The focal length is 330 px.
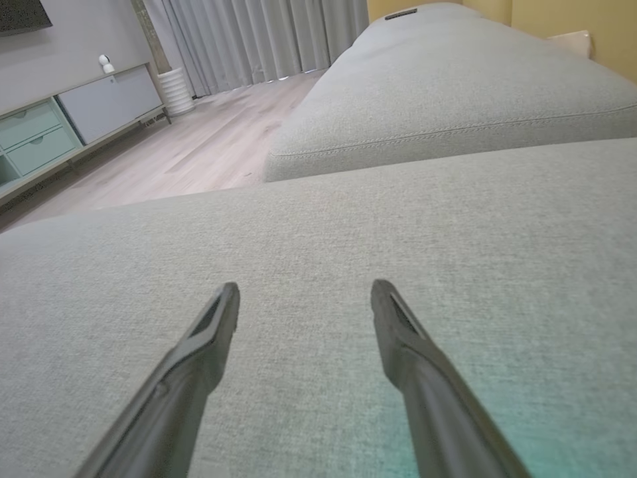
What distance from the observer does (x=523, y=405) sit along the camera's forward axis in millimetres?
103

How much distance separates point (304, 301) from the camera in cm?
16.2

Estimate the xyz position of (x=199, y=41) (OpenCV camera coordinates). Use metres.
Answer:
(-1.246, -2.061, 3.483)

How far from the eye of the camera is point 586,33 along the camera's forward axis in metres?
0.642

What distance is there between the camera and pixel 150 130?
2.880 m

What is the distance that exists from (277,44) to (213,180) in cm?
253.8

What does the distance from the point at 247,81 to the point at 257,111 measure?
1.422 meters

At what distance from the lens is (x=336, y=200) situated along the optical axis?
255 millimetres

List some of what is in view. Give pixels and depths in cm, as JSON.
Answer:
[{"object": "low cabinet", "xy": [8, 147], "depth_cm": 165.6}, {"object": "wooden floor", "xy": [194, 147], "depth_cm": 203.2}]

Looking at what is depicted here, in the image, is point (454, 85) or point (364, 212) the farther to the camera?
point (454, 85)

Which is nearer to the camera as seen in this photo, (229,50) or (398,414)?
(398,414)

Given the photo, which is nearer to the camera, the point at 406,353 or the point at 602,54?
the point at 406,353

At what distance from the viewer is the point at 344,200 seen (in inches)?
9.80

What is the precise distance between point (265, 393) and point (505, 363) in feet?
0.295

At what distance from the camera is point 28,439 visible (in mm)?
128

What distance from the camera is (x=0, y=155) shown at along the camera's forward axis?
162.8cm

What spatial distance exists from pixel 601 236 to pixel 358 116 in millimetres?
411

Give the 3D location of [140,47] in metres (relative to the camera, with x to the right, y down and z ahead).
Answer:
(-1.654, -1.779, 3.045)
